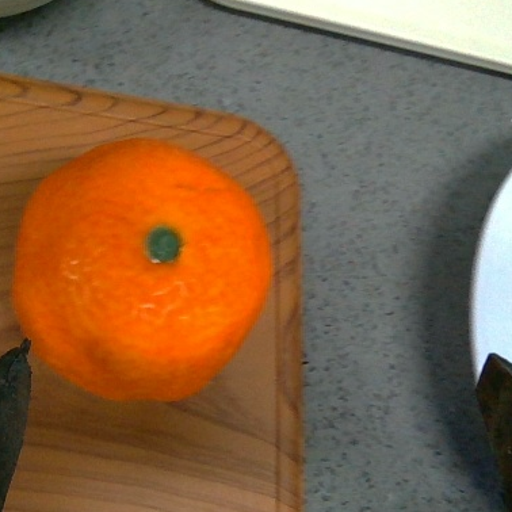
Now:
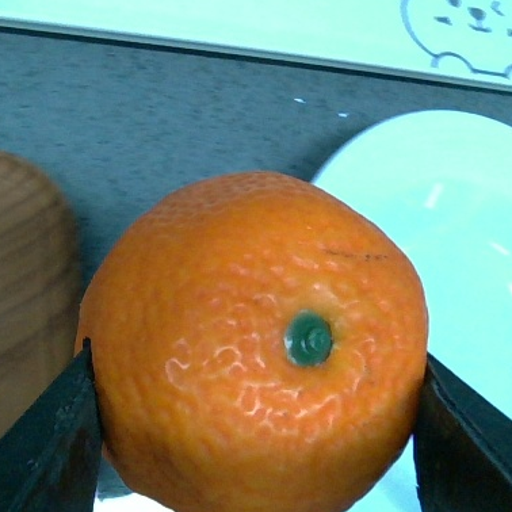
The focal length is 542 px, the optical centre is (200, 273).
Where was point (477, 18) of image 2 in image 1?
out of view
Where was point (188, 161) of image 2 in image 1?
[386, 146]
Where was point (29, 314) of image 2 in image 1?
hidden
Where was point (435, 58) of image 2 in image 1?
out of view
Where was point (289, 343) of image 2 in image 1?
moved
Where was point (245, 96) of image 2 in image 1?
[434, 94]
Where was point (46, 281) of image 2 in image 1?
[277, 233]
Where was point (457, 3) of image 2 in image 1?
out of view
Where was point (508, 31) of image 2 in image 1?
out of view
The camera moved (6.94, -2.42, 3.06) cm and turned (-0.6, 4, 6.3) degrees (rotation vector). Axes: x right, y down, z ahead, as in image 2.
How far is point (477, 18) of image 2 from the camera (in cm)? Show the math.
Same point in image 1: out of view, so can't triangulate
Depth ≈ 33.0 cm
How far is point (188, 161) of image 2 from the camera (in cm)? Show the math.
Same point in image 1: (386, 146)
Lens distortion: small
Without the rotation = (386, 146) rotated by (0.6, -4, -6.3) degrees = (330, 125)
Parallax in x = 330 - 188 = 142 px
Pixels from centre = 330 - 200 = 130 px
Depth = (focal length × move right - pixels from centre × move ahead) / parallax = (542 × 6.94 - 130 × 3.06) / 142 = (3761.48 - 397.8) / 142 = 3363.68 / 142 = 23.7 cm
